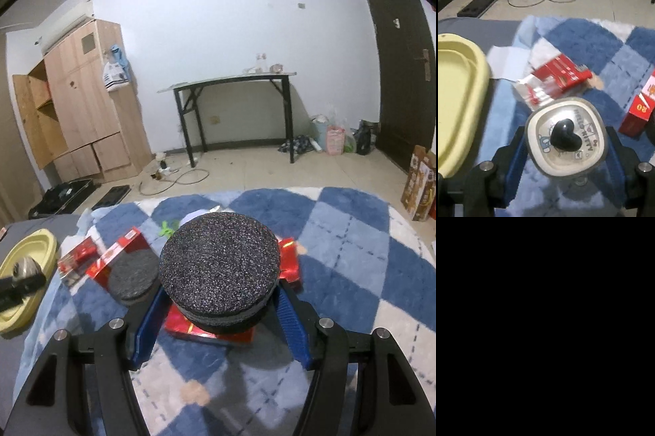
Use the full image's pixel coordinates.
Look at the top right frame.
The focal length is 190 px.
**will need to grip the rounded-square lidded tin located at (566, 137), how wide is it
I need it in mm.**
Around 46 mm, I'd say.

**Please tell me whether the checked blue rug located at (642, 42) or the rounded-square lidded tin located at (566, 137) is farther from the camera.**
The more distant is the checked blue rug.

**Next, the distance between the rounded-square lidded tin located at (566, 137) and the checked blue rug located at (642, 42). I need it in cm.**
The distance is about 27.6 cm.

